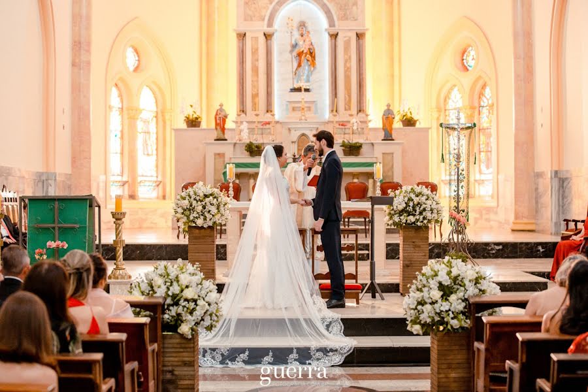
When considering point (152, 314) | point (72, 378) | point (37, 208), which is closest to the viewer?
point (72, 378)

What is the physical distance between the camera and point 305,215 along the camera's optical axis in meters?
9.62

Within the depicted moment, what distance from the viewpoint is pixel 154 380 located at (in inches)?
201

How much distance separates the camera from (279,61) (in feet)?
62.6

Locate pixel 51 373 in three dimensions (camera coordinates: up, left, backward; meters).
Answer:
(-0.74, 1.02, -3.17)

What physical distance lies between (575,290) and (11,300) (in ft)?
9.13

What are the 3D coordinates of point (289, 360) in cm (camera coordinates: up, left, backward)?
(-142, 4, -652)

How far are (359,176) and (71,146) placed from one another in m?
6.07

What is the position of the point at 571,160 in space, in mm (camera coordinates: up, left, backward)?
(660, -5140, -13992)

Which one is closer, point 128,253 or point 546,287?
point 546,287

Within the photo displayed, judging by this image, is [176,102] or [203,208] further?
[176,102]

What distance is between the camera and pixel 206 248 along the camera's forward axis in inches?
363

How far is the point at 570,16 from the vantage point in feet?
45.9

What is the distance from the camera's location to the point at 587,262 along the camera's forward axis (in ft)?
12.9

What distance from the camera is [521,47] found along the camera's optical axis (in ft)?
51.1

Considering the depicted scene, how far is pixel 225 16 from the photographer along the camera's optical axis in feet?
65.5

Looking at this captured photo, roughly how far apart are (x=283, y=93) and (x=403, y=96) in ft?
10.6

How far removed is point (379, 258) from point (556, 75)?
659 centimetres

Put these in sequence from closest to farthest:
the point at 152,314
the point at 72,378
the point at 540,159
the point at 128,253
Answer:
the point at 72,378 → the point at 152,314 → the point at 128,253 → the point at 540,159

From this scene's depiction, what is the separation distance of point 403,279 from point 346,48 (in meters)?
10.8

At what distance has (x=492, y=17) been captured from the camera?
1730 cm

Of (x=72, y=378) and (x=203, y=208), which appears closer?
(x=72, y=378)

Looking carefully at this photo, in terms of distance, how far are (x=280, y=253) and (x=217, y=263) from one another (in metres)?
4.36
